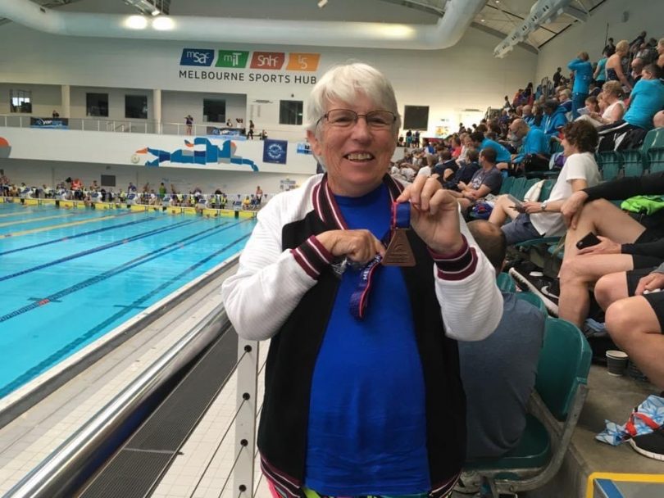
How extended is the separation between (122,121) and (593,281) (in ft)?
68.4

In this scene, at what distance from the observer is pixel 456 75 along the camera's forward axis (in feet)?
67.2

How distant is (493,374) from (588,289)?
38.4 inches

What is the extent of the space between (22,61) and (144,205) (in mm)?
9238

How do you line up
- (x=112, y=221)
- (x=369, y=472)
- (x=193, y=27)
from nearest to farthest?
(x=369, y=472) < (x=112, y=221) < (x=193, y=27)

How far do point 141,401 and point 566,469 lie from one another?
122cm

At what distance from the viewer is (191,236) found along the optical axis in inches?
509

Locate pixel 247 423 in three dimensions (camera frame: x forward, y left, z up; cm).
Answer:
(150, 24, -50)

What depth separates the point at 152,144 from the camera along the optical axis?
63.7 ft

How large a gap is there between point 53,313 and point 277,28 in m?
15.0

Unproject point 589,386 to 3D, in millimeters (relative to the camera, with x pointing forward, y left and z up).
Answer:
(1839, -907, -483)

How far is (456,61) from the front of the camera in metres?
20.4

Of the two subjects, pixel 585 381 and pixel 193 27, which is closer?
pixel 585 381

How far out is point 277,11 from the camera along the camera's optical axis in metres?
20.7

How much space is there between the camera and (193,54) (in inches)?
824

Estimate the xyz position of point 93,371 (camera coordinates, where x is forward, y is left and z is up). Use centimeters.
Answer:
(409, 186, -96)

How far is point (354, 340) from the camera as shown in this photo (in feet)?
2.93

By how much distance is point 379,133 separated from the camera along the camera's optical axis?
0.97 meters

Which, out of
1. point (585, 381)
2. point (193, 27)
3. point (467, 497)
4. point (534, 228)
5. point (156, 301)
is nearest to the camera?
point (585, 381)

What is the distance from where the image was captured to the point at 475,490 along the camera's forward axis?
1621 millimetres

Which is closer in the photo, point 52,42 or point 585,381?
point 585,381

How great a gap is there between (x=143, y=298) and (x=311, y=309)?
6.93 m

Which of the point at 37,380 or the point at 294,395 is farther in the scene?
the point at 37,380
